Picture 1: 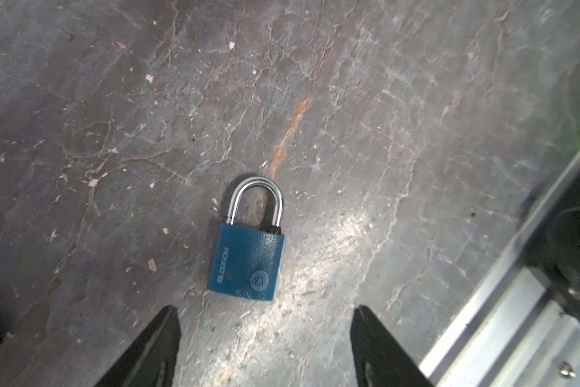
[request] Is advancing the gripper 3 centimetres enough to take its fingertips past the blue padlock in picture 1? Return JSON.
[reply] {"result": false}
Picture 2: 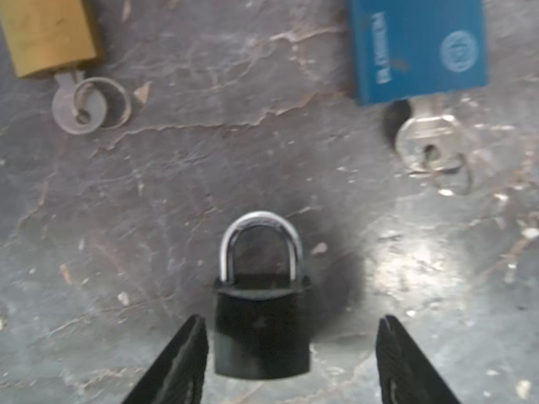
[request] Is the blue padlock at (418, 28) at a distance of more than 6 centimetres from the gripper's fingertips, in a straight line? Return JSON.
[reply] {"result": true}
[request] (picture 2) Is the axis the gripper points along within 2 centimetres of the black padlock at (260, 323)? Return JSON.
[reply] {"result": true}
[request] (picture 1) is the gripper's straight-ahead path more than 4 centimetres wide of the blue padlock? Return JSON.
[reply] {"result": false}
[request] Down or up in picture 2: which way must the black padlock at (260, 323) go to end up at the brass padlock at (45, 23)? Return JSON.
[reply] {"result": "up"}
